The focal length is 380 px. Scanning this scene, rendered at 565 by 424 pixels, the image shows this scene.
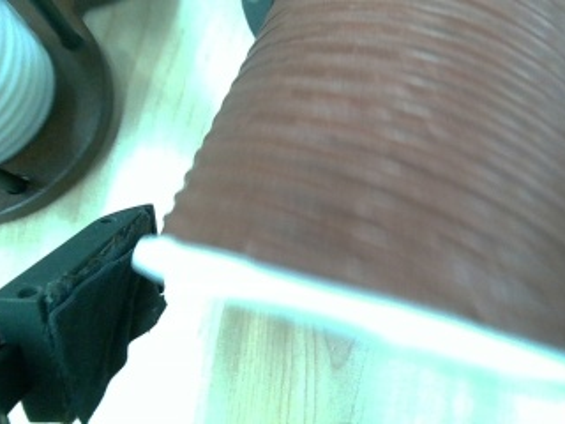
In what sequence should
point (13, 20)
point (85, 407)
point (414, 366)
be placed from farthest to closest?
point (414, 366)
point (13, 20)
point (85, 407)

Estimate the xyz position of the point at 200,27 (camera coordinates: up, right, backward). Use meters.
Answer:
(0.088, -0.039, -0.185)

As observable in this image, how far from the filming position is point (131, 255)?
0.077m

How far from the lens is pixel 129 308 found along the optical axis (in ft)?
0.251

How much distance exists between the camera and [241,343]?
0.516ft

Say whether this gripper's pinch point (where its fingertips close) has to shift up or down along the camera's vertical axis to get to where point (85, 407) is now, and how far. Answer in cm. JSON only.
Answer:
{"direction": "down", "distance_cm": 2.7}

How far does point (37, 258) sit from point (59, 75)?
76 mm

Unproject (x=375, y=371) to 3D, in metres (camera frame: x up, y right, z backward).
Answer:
(-0.067, 0.039, -0.158)

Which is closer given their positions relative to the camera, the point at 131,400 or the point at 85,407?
the point at 85,407

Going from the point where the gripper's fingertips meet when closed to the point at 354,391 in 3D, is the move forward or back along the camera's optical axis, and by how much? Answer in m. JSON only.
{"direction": "forward", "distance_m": 0.044}

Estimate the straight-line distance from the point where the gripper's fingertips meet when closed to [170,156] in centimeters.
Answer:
9.5

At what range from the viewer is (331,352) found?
0.520 ft

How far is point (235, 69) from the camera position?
181mm

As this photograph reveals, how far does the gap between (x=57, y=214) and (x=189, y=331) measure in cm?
7.3

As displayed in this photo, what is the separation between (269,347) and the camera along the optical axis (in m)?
0.158

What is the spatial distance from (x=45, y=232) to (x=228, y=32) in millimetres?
120

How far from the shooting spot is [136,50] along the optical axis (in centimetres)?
18.0

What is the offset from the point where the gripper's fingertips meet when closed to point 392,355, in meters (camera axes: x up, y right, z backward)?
(-0.055, 0.029, -0.048)

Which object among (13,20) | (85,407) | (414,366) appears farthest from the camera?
(414,366)

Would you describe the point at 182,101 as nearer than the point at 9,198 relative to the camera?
No

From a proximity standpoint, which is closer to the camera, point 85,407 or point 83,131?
point 85,407

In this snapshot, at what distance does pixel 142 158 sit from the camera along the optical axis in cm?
17.1

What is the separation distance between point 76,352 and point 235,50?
0.156m

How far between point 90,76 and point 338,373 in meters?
0.161

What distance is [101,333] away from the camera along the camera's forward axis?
0.229ft

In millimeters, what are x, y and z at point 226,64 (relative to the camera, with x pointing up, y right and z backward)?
(69, -26, -182)
